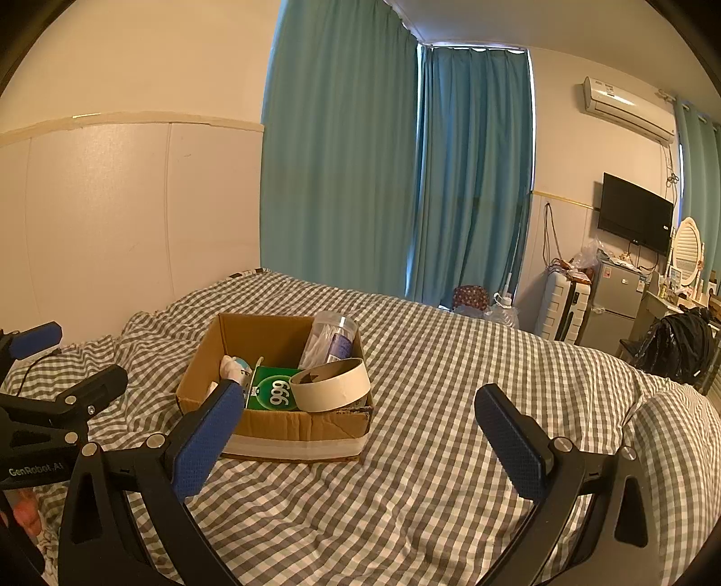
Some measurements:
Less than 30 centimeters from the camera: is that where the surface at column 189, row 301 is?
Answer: No.
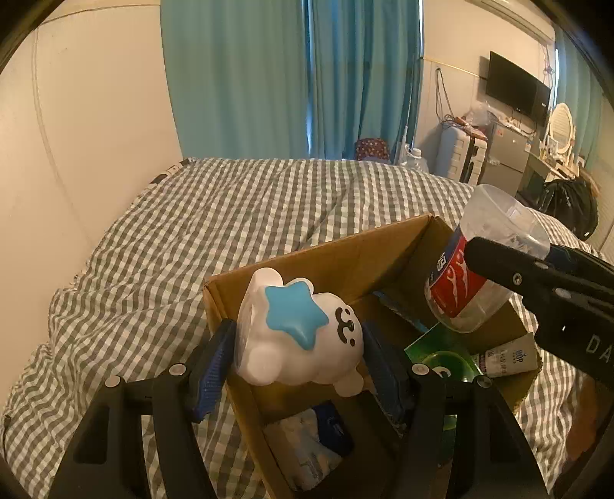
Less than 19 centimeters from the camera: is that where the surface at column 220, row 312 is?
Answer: Yes.
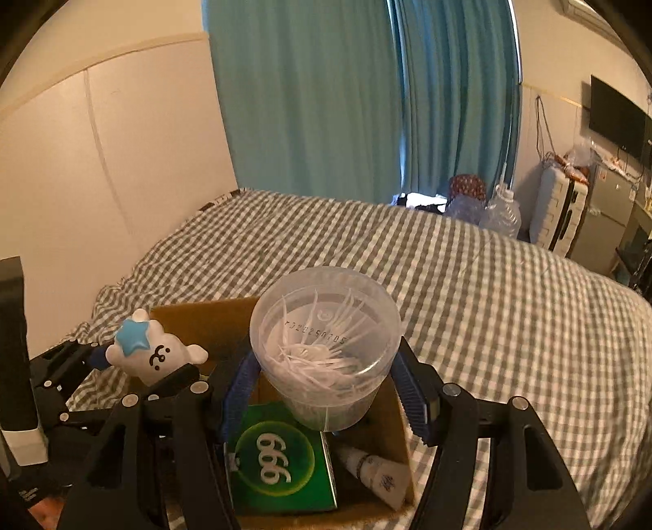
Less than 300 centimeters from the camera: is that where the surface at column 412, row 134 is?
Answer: Yes.
